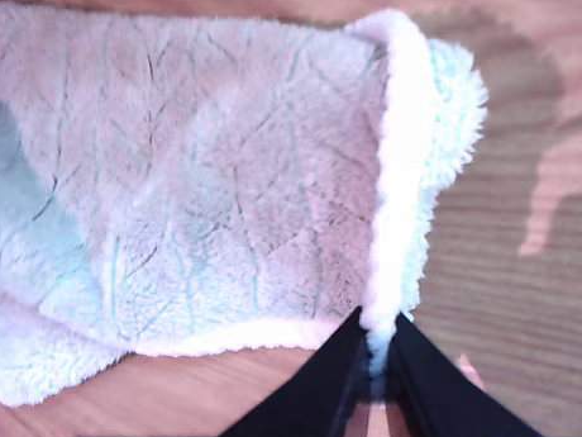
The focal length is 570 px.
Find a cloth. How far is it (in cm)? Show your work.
Pixel: (208, 177)
Edges: (217, 352), (221, 19)
Apparent size = sqrt((221 - 217)^2 + (352 - 19)^2) = 333 px
True size: about 10.1 cm
Depth = focal length * true size / apparent size = 570 * 10.1 / 333 = 17.3 cm
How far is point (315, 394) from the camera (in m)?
0.090
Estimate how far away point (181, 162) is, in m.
0.175
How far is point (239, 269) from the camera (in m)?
0.170
